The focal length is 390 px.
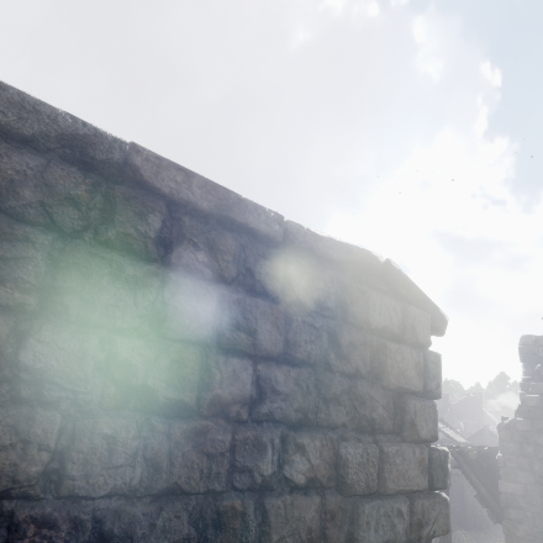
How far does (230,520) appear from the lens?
88.6 inches

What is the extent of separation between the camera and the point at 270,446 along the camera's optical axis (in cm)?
255

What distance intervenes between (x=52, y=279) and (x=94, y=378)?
1.76 feet

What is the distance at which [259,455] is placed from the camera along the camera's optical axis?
2.48 metres

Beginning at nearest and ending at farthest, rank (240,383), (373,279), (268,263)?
(240,383) → (268,263) → (373,279)

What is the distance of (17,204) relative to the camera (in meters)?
1.88

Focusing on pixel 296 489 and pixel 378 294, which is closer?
pixel 296 489

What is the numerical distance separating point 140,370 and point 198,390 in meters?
0.38

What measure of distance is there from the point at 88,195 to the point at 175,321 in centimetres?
84

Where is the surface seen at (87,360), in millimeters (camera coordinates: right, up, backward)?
(-931, -452, -1927)

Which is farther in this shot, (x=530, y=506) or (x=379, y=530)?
(x=530, y=506)

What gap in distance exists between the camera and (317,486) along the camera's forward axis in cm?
274

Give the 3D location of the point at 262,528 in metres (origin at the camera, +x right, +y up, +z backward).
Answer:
(-0.06, -1.59, -2.38)

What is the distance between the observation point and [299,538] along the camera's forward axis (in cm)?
254

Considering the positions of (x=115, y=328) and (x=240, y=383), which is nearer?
(x=115, y=328)

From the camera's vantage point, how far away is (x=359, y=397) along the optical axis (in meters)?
3.22

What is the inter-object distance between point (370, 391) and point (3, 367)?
267 centimetres

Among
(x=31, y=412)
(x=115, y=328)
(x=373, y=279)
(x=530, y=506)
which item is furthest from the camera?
(x=530, y=506)

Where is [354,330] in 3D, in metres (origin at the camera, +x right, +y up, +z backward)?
(0.70, -0.50, -3.35)

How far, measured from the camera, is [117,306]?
2087 millimetres

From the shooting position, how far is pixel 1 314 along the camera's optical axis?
1734mm

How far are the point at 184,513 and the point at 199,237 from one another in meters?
1.60

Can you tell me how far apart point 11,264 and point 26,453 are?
86 centimetres
